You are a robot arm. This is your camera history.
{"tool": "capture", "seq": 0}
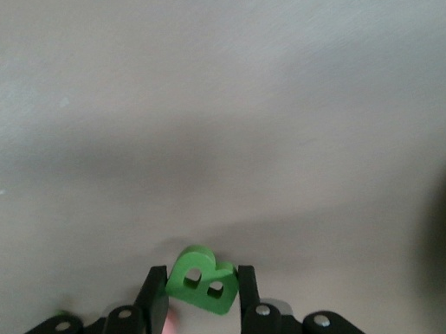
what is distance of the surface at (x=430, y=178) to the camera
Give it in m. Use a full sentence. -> In camera coordinates, the surface at (x=430, y=178) has a depth of 0.176 metres.
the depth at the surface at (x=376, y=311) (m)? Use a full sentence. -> The surface at (x=376, y=311) appears at a camera distance of 0.193 metres.
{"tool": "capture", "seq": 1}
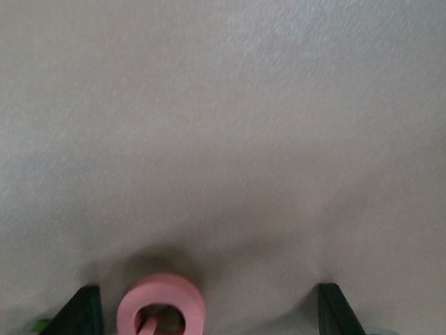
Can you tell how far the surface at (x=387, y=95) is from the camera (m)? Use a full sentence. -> In this image, the depth of the surface at (x=387, y=95) is roughly 0.131 metres.
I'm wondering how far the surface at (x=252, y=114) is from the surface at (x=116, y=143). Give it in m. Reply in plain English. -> Straight-line distance, the surface at (x=116, y=143) to the surface at (x=252, y=114): 0.050 metres.
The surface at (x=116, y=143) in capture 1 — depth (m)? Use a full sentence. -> The surface at (x=116, y=143) in capture 1 has a depth from the camera of 0.137 metres.
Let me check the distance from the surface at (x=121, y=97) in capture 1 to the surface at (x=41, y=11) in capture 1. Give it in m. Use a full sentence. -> The surface at (x=121, y=97) in capture 1 and the surface at (x=41, y=11) in capture 1 are 0.040 metres apart.
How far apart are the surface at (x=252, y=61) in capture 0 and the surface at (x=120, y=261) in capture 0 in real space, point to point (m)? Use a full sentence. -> The actual distance between the surface at (x=252, y=61) in capture 0 and the surface at (x=120, y=261) in capture 0 is close to 0.127 metres.
